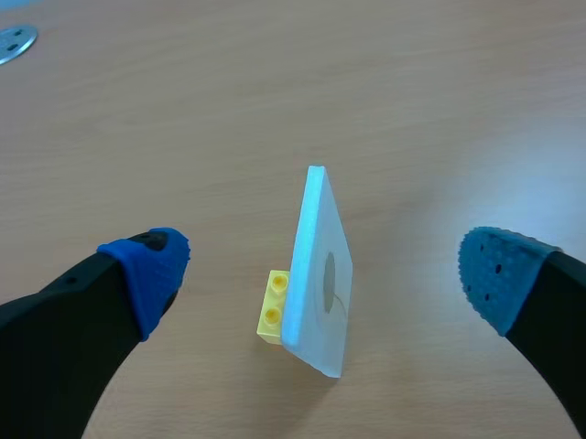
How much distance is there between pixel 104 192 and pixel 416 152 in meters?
0.203

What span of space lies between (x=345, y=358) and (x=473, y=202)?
0.339 ft

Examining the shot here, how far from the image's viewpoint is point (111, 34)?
35.4cm

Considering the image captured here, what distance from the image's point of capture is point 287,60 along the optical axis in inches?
10.85

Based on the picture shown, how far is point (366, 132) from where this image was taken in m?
0.224

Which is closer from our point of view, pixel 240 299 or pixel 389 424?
pixel 389 424

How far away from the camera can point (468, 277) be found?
0.347 feet

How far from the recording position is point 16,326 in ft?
0.192

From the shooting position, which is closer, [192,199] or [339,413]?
[339,413]

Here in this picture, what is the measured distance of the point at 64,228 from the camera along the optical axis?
9.21 inches

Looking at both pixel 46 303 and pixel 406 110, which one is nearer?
pixel 46 303

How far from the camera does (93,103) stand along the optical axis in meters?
0.299

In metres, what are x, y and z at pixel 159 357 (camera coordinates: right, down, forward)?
(-0.067, 0.064, 0.177)

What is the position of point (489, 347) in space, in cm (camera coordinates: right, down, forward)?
(8.2, 5.1, 15.0)

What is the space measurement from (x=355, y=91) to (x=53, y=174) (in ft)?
0.746

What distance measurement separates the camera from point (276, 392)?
0.158 metres

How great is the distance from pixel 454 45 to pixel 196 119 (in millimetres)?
190
